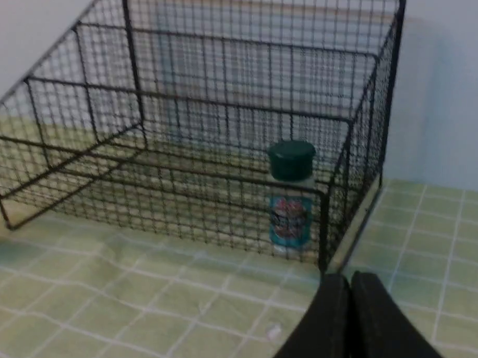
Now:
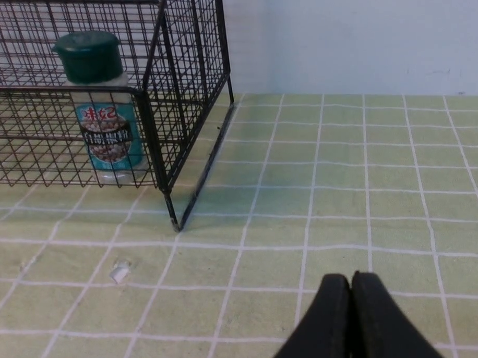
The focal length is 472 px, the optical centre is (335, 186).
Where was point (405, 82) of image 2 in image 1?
out of view
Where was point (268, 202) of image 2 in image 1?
[402, 290]
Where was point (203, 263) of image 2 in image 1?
hidden
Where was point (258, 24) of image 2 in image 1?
[413, 122]
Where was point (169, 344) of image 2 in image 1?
out of view
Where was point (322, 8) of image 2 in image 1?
[475, 114]
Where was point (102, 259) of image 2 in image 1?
[261, 315]
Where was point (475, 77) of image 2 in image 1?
out of view
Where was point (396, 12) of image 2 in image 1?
out of view
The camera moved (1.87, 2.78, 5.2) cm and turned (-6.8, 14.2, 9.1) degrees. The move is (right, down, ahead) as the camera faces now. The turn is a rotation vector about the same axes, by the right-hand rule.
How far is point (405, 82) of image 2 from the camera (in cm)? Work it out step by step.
In image 1: out of view, so can't triangulate
Depth by eye ~ 56.4 cm
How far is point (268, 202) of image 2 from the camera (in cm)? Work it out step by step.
In image 1: (402, 290)
Lens distortion: small
With the camera's turn undone = (402, 290) rotated by (6.8, -14.2, -9.1) degrees = (295, 230)
Shift in y = 230 - 202 = 28 px
Pixels from centre = 230 - 186 = 44 px
Depth = (focal length * move down - pixels from centre * move ahead) / shift = (472 * 2.78 - 44 * 5.2) / 28 = (1312.16 - 228.8) / 28 = 1083.36 / 28 = 38.7 cm
